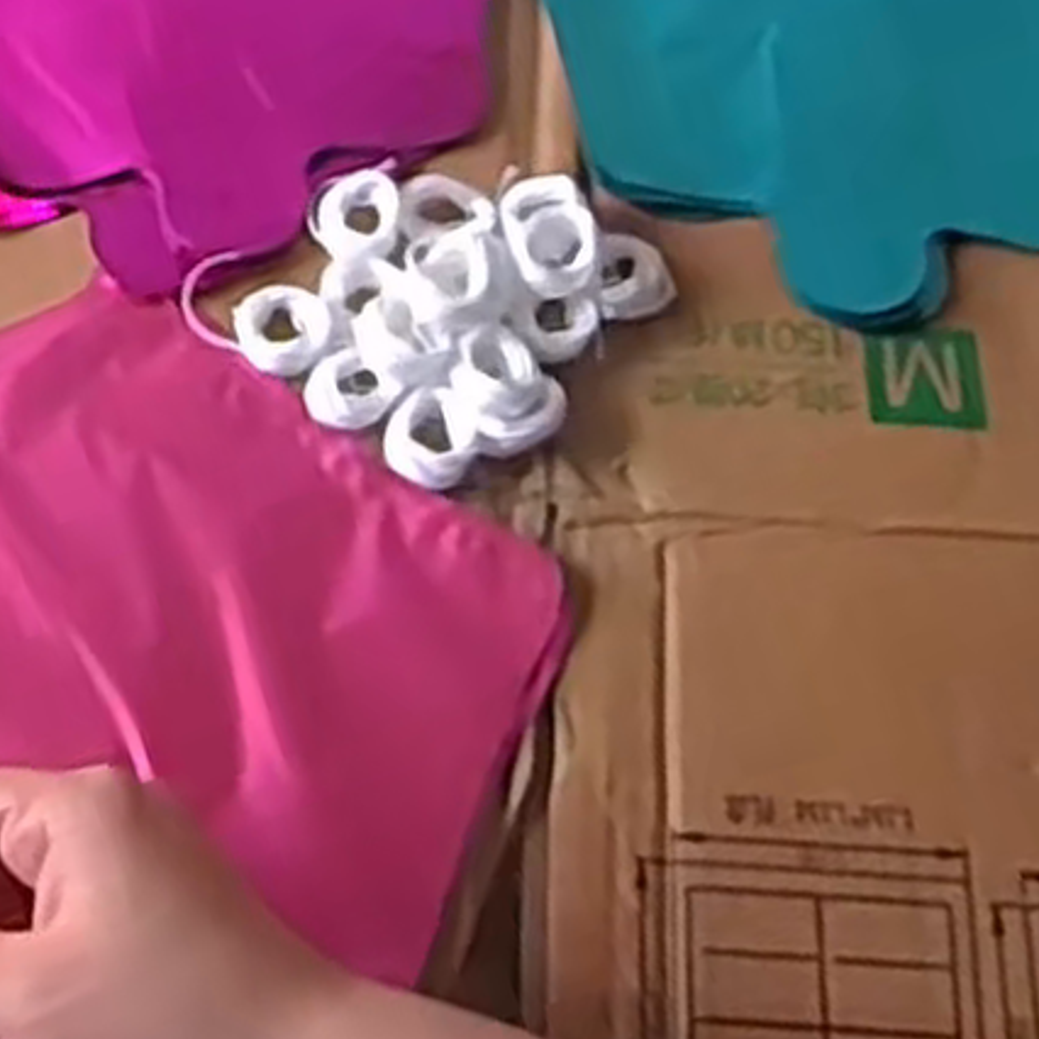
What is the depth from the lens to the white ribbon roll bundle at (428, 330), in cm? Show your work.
Opposite edges: (567, 174), (337, 431)
Physical span across the line of sight: about 10.2 cm
Apparent span = sqrt((567 - 337)^2 + (431 - 174)^2) = 345 px
Focal length: about 1820 px
Distance = focal length * physical span / apparent span = 1820 * 10.2 / 345 = 53.8 cm
